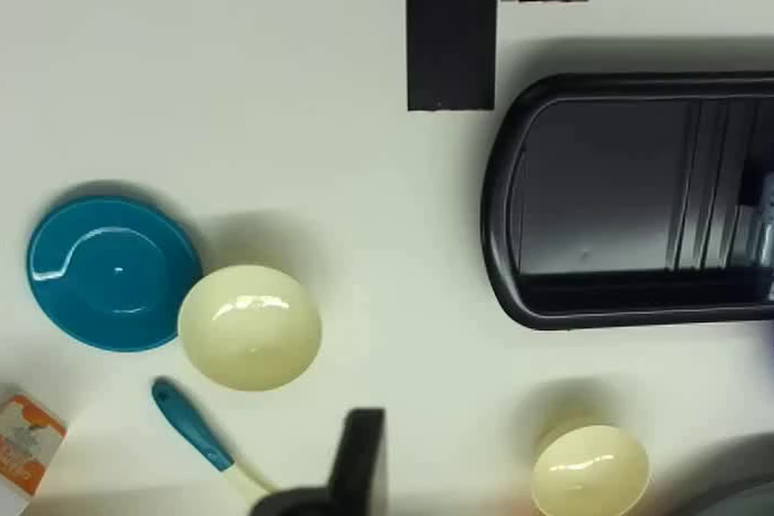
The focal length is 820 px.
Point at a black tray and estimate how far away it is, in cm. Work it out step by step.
Pixel: (632, 152)
Edge pixels: (694, 73), (696, 320)
Apparent size = sqrt((696 - 694)**2 + (320 - 73)**2) = 247 px
Actual size ~ 15.2 cm
Depth = focal length * actual size / apparent size = 820 * 15.2 / 247 = 50.5 cm
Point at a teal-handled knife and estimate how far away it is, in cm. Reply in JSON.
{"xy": [177, 410], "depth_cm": 52.2}
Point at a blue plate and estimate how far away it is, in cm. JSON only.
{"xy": [112, 258], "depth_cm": 47.7}
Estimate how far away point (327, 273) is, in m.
0.501
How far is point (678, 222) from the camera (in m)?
0.514
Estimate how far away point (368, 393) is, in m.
0.543
